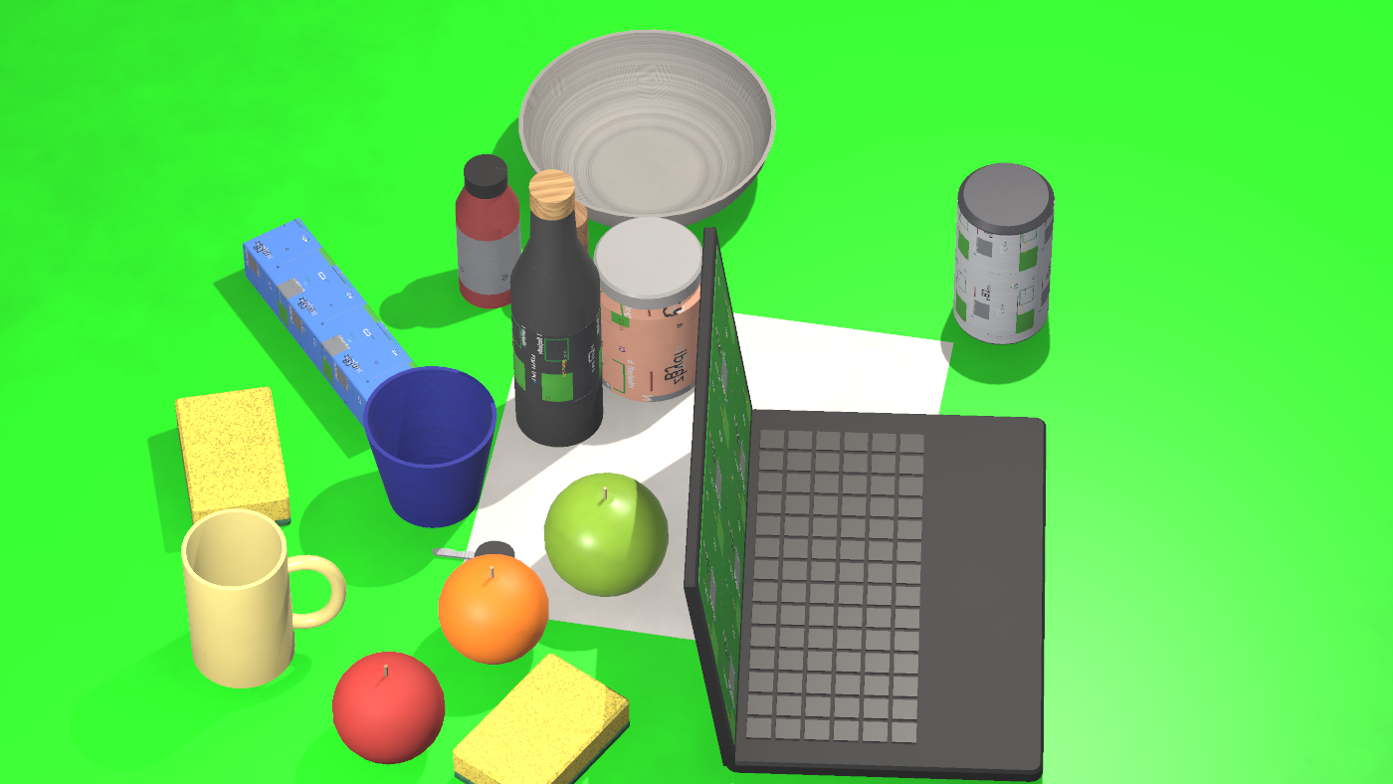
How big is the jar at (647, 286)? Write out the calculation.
Physical span ≈ 12.8 cm
Opposite edges: (647, 217), (647, 401)
Span in the image = 401 - 217 = 184 px
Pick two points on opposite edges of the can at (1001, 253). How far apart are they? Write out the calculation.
Physical span ≈ 6.5 cm
Opposite edges: (956, 252), (1051, 256)
Span in the image = √((1051 - 956)² + (256 - 252)²) = 95 px
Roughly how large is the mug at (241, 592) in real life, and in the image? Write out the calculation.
Physical span ≈ 10.5 cm
Opposite edges: (184, 539), (295, 643)
Span in the image = √((295 - 184)² + (643 - 539)²) = 152 px
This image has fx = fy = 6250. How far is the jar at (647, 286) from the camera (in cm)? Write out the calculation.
Distance from the camera = focal length · physical span / span in the image = 6250 · 12.8 / 184 = 434.8 cm
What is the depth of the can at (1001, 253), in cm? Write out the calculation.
Distance from the camera = focal length · physical span / span in the image = 6250 · 6.5 / 95 = 427.6 cm
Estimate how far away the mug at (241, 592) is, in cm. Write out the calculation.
Distance from the camera = focal length · physical span / span in the image = 6250 · 10.5 / 152 = 431.7 cm
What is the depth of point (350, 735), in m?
4.05
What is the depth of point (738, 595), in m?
4.14
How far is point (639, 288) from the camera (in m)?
4.21
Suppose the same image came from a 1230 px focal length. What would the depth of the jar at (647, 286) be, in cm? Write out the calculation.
Distance from the camera = focal length · physical span / span in the image = 1230 · 12.8 / 184 = 85.6 cm
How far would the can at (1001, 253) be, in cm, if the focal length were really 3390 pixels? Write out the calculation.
Distance from the camera = focal length · physical span / span in the image = 3390 · 6.5 / 95 = 231.9 cm
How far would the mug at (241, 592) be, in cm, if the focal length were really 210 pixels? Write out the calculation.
Distance from the camera = focal length · physical span / span in the image = 210 · 10.5 / 152 = 14.5 cm
